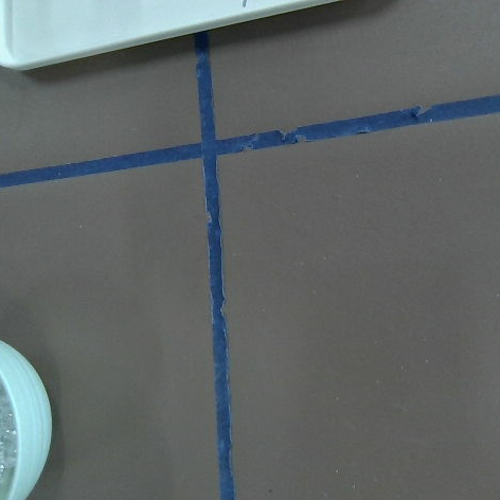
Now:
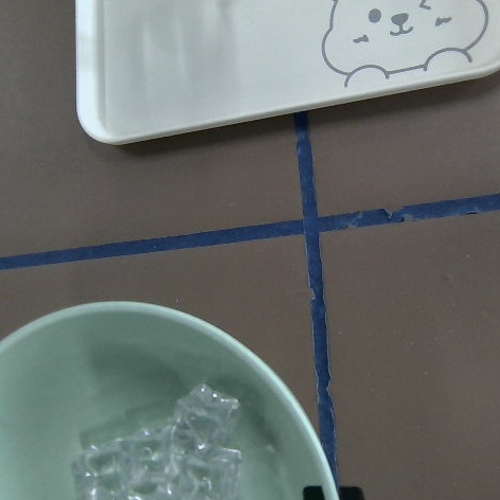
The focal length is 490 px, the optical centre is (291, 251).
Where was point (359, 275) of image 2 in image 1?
[254, 198]
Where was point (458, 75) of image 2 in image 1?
out of view
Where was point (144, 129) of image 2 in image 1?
[48, 54]
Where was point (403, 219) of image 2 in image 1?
[296, 140]
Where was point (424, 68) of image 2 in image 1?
out of view
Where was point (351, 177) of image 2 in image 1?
[248, 99]
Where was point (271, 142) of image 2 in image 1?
[172, 65]
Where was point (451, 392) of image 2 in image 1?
[337, 310]
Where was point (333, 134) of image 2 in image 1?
[231, 55]
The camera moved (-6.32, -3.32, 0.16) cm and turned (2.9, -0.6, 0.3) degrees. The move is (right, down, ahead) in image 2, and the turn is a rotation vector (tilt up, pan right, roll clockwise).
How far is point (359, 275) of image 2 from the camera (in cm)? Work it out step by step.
Same point in image 1: (254, 198)
Lens distortion: small
With the camera's turn undone = (254, 198) rotated by (-2.9, 0.6, -0.3) degrees = (259, 223)
Disparity in x = 259 − 359 = -100 px
Pixels from centre = 259 − 291 = -32 px
Depth = (focal length × move right − pixels from centre × move ahead) ÷ disparity = (490 × (-6.32) − (-32) × 0.16) ÷ (-100) = (-3096.8 − (-5.12)) ÷ (-100) = -3091.68 ÷ (-100) = 30.9 cm
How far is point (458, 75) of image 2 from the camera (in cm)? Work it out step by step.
Same point in image 1: out of view, so can't triangulate
Depth ≈ 29.5 cm
